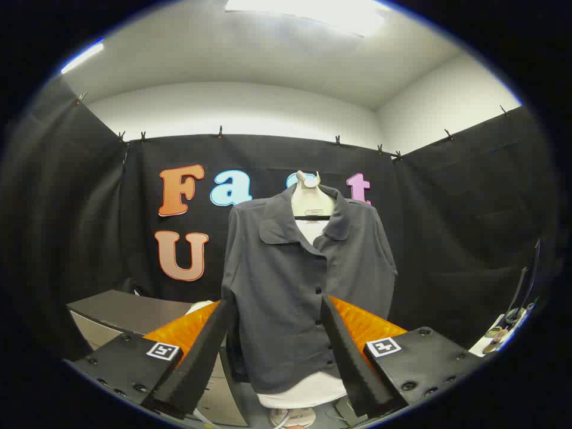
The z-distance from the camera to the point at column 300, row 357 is 33.8 cm.
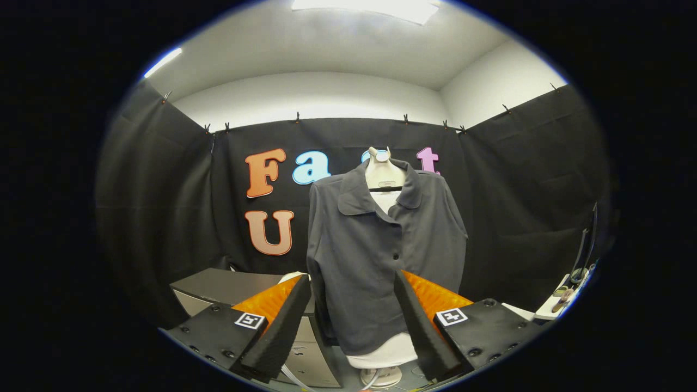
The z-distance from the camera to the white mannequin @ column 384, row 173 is 47.5 cm.
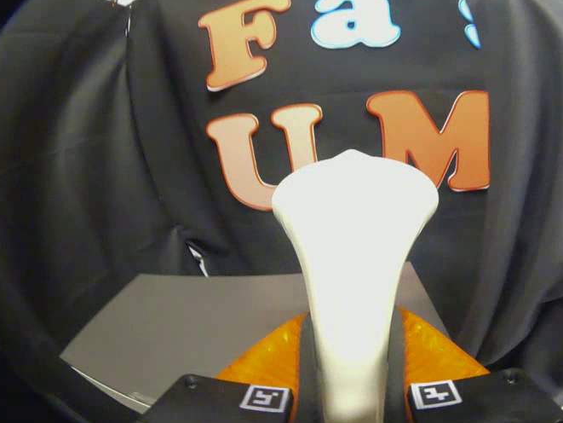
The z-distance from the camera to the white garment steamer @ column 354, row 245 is 12.0 cm.
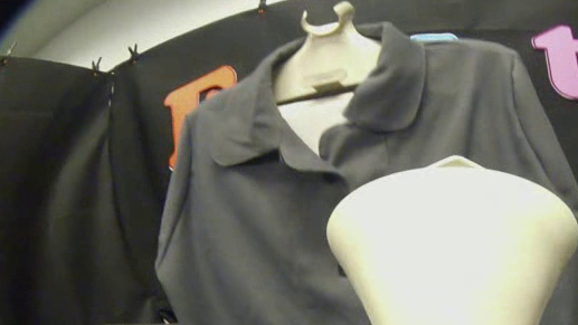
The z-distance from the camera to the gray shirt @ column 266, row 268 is 35.7 cm.
